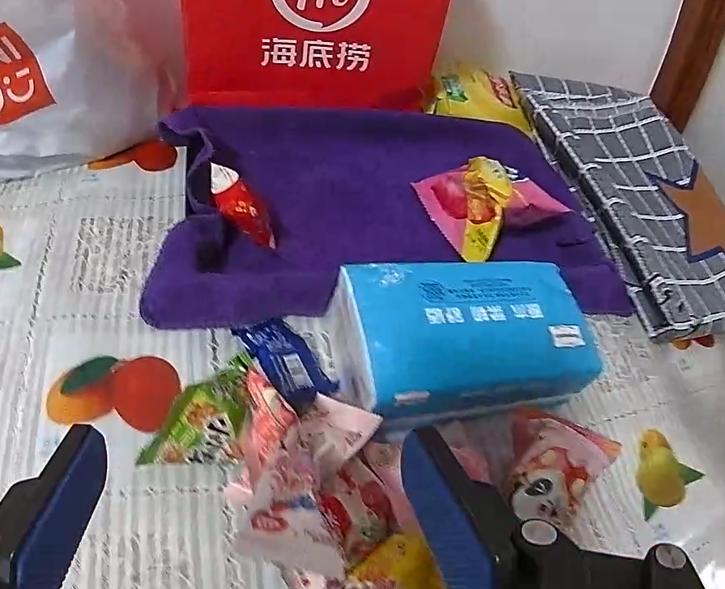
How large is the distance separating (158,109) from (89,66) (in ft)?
0.313

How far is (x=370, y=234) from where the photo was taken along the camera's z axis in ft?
1.264

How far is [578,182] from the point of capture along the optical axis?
459 millimetres

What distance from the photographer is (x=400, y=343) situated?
0.840 ft

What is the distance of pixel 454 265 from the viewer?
0.301 m

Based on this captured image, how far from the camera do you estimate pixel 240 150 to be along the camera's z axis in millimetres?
419

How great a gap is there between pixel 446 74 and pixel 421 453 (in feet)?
1.619

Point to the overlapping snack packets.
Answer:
(334, 515)

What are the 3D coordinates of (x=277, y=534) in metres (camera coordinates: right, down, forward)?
(-0.026, 0.081, 0.152)

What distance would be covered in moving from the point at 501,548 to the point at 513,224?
34.4 cm

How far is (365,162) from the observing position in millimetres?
445

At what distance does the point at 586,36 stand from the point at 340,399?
1.946 ft

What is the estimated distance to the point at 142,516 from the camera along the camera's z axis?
0.221m

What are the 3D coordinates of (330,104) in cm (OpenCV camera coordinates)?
(-2.5, -17.5, 43.9)

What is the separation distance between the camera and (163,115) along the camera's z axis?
0.416 m

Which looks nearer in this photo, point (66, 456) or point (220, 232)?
point (66, 456)

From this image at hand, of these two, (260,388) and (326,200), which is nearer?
(260,388)

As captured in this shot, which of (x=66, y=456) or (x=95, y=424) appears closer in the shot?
(x=66, y=456)
